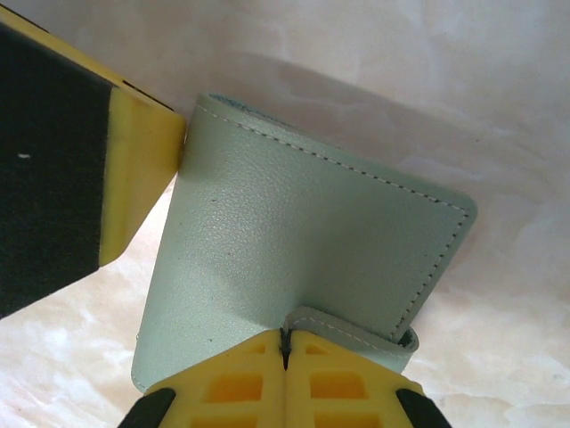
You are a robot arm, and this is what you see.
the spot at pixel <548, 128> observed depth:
8.5 cm
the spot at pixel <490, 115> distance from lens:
8.7 cm
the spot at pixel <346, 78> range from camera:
9.0 cm
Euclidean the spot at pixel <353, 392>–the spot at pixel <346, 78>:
7.4 cm
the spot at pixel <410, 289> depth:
9.0 cm
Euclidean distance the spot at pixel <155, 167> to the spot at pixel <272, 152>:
2.6 cm
